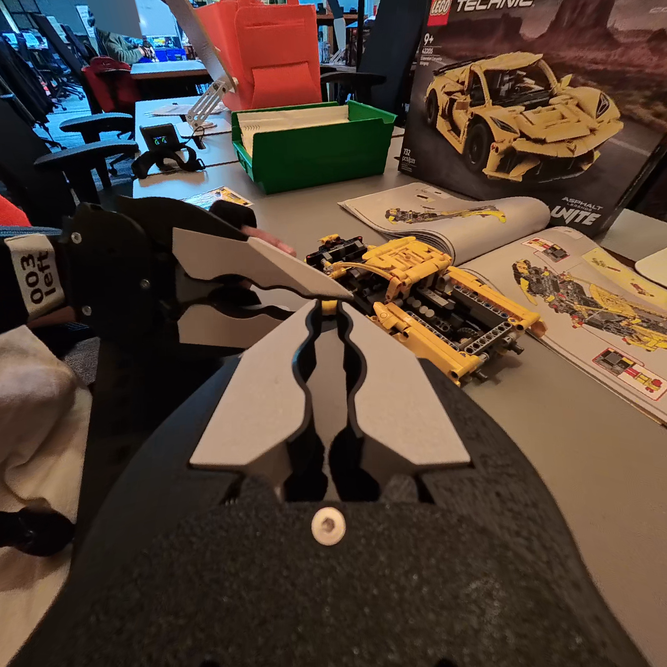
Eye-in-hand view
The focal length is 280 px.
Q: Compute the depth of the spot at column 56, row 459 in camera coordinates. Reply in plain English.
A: Along the camera's viewing axis, the spot at column 56, row 459 is 19.9 cm out.
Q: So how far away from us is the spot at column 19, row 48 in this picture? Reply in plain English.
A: The distance from the camera to the spot at column 19, row 48 is 373.2 cm.
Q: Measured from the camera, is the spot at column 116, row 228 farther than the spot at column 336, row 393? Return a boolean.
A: False
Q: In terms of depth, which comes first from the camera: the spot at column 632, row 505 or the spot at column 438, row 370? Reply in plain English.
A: Depth-wise, of the spot at column 632, row 505 and the spot at column 438, row 370, the nearer is the spot at column 438, row 370.
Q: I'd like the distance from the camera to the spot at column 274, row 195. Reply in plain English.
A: The camera sees the spot at column 274, row 195 at a depth of 53.9 cm.
